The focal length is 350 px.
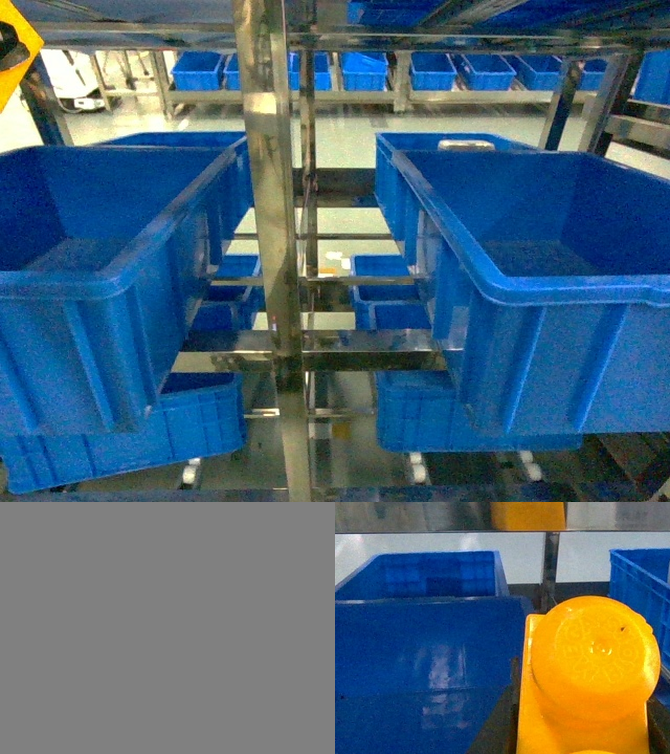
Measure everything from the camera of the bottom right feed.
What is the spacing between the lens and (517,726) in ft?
0.262

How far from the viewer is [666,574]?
991 millimetres

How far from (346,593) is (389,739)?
0.338 metres

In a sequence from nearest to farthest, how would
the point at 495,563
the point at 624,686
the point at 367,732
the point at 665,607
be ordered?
the point at 624,686
the point at 367,732
the point at 665,607
the point at 495,563

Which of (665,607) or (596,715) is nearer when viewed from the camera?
(596,715)

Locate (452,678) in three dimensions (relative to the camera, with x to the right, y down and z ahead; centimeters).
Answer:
(-8.6, 8.6, 61.4)

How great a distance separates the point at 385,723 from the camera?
561mm

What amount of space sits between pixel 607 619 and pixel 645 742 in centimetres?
3.1

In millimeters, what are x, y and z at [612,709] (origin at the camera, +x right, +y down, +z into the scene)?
(21, 16, 67)

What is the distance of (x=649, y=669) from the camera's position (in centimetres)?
6.8

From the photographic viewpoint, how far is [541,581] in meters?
1.008

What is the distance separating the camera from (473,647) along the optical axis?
1.952ft

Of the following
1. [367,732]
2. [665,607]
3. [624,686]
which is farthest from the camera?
[665,607]

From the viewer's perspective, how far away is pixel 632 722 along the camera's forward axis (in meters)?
0.077

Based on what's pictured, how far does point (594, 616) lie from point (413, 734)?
51.5cm

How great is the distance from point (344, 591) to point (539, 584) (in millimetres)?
517

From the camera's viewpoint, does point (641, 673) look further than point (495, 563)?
No

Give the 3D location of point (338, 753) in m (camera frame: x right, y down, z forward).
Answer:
(-0.228, 0.175, 0.513)

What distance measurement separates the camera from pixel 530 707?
0.077 meters

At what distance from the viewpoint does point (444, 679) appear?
0.614m

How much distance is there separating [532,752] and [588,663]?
0.075 ft

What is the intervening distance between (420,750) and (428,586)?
58.0 cm

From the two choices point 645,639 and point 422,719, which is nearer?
point 645,639
